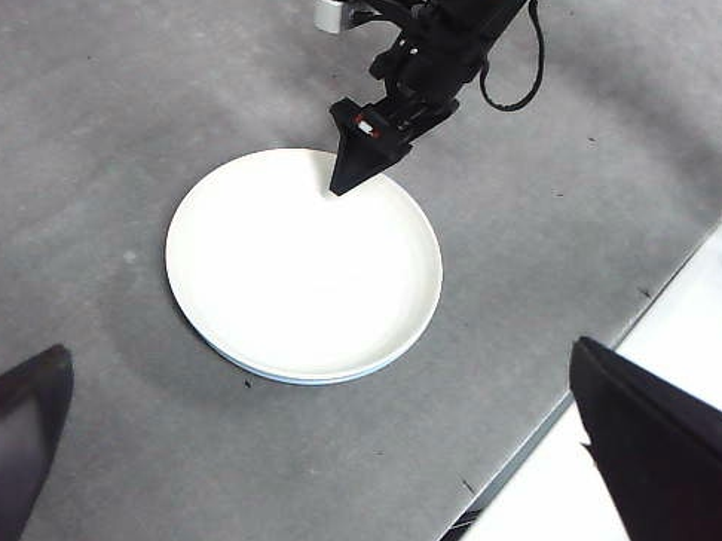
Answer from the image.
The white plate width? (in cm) About 20.6 centimetres
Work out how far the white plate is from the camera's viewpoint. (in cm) About 50.3 centimetres
